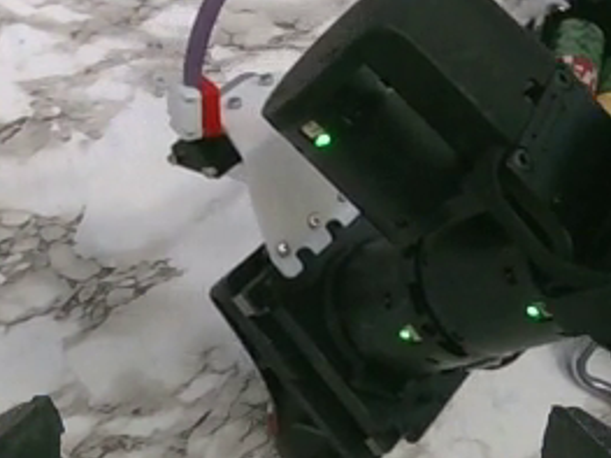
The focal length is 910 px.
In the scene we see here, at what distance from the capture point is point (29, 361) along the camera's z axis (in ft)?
1.370

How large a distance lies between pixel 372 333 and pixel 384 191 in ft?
0.270

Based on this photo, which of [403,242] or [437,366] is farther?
[437,366]

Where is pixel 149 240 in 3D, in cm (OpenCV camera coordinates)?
(-7.9, 0.7, 46.8)

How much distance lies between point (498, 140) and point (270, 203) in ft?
0.399

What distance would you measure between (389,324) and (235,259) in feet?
0.575

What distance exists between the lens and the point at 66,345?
42.8 cm

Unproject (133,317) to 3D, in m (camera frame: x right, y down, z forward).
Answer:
(-0.084, 0.044, 0.449)

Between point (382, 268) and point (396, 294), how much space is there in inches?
0.52

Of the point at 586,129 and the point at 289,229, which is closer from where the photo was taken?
the point at 586,129

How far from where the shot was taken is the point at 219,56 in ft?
1.743

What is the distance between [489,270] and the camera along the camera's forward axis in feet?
0.914

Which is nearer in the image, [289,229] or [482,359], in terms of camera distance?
[482,359]

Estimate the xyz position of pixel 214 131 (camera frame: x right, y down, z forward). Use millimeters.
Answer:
(-33, -35, 341)

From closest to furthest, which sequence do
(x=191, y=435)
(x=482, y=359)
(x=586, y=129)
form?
(x=586, y=129)
(x=482, y=359)
(x=191, y=435)

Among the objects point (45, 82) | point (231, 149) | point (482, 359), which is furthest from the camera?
point (45, 82)

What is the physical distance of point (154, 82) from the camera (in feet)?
1.658

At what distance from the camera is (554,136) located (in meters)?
0.257

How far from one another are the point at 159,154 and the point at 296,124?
23.7 centimetres

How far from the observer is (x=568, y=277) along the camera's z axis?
245 millimetres

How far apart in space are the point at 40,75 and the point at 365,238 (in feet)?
0.699

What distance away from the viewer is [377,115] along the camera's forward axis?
0.845ft

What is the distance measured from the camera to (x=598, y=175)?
10.38 inches
